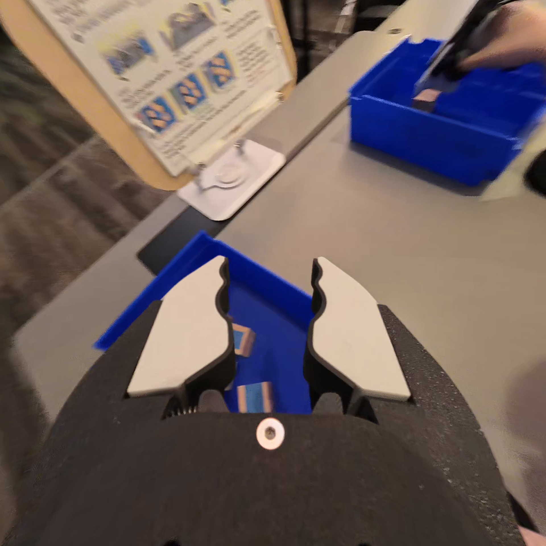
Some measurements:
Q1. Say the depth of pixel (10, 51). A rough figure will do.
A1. Approximately 3.76 meters.

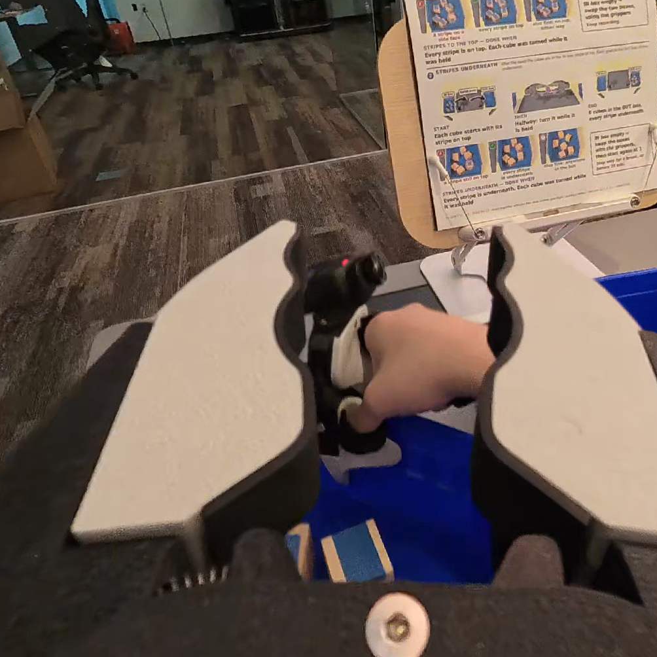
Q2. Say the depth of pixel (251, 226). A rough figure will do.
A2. Approximately 2.48 meters.

